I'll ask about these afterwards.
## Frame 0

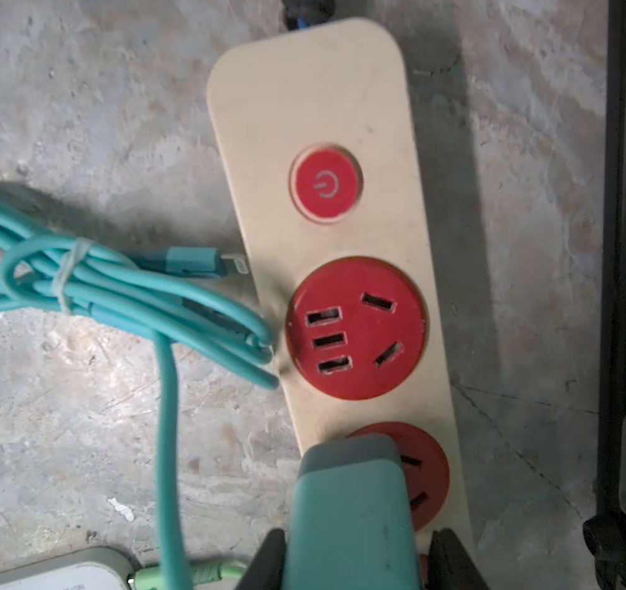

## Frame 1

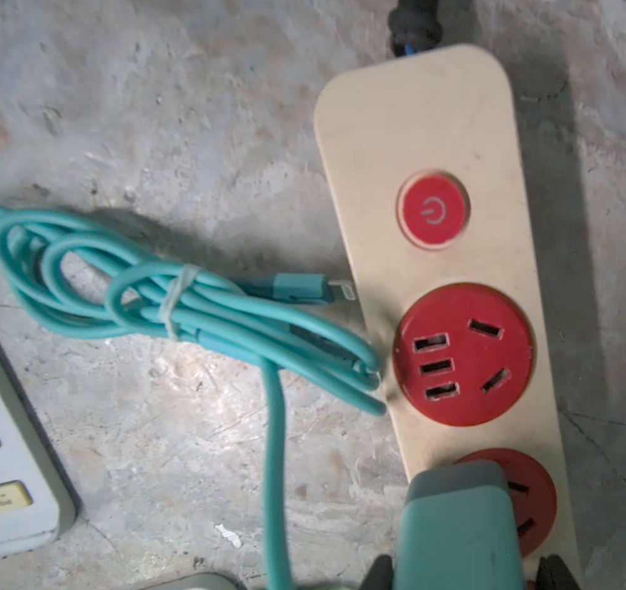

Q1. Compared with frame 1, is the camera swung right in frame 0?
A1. yes

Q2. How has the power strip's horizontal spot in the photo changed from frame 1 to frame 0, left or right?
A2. left

